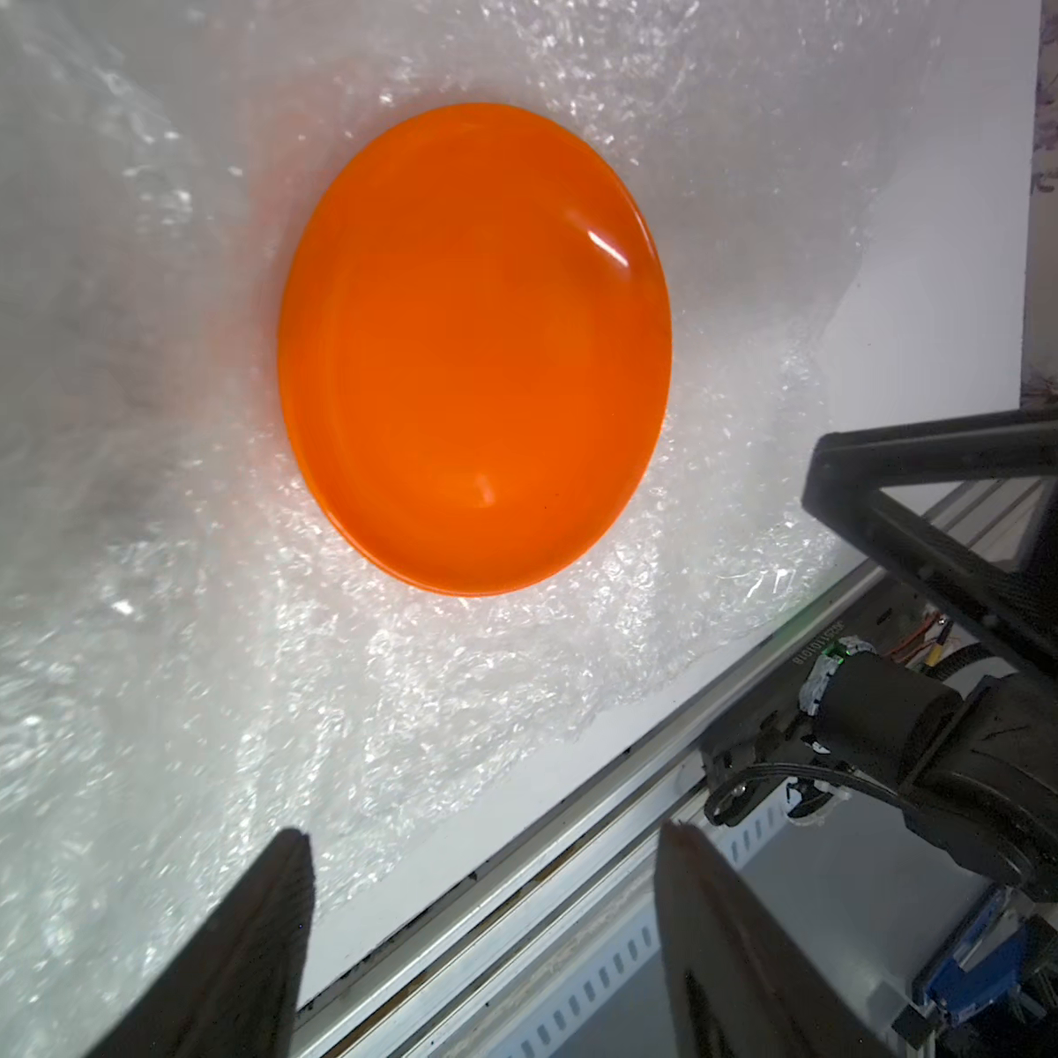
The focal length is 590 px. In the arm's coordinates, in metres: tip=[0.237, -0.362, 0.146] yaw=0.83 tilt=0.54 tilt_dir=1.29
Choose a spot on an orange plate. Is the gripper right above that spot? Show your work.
Orange plate: pixel (476, 328)
Where the gripper would land: (318, 591)
Gap right in the image ≈ 0.058 m
Gap up in the image ≈ 0.084 m
Image right, in the arm's axes = (cos(yaw), sin(yaw)) = (cos(0.83), sin(0.83)) = (0.675, 0.738)
Image up, in the arm's axes = (-sin(yaw), cos(yaw)) = (-0.738, 0.675)
Move = gap right × image right + gap up × image up = 0.058 × (0.675, 0.738) + 0.084 × (-0.738, 0.675) = (-0.023, 0.100) m
Goal = tip + move = (0.237, -0.362) + (-0.023, 0.100) = (0.214, -0.262) m
Length of the move = √((-0.023)² + 0.100²) = 0.103 m
Lined up (within 0.02 m)? 0.103 ≥ 0.02, so no
